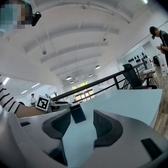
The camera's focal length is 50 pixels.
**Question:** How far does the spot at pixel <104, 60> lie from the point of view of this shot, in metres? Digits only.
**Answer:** 5.349

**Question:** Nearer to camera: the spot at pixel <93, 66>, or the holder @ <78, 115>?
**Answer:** holder @ <78, 115>

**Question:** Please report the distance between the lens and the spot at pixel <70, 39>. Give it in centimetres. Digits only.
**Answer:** 222.9

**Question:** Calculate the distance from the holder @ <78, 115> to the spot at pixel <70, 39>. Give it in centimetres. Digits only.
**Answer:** 347.4

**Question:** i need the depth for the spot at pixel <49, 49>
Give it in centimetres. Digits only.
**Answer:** 222.2

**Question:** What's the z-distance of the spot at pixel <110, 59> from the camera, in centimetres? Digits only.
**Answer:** 443.9

